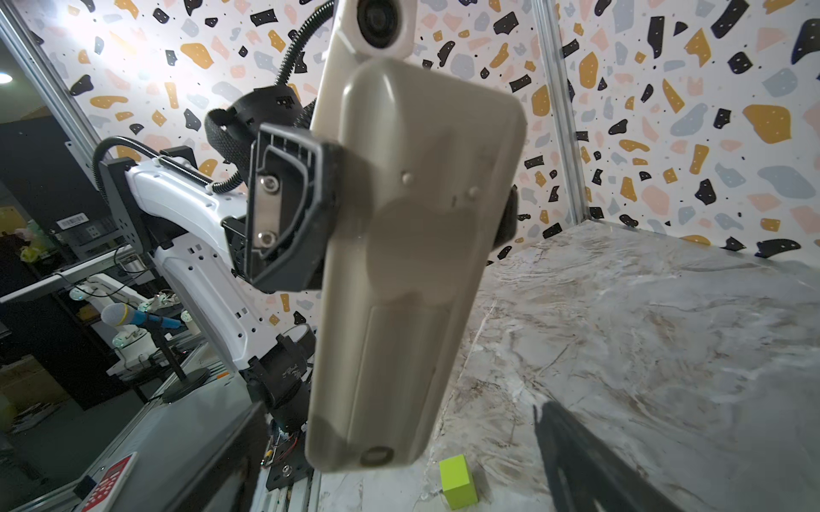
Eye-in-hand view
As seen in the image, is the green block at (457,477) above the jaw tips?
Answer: No.
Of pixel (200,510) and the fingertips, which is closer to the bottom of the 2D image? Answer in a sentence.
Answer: Pixel (200,510) is nearer the bottom of the 2D image than the fingertips.
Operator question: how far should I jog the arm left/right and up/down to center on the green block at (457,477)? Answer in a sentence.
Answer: The in-plane displacement between the gripper axis and the green block at (457,477) amounts to 0.058 m right and 0.243 m down.
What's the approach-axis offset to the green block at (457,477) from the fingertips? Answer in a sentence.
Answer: The along-axis distance from the fingertips to the green block at (457,477) works out to 0.108 m.
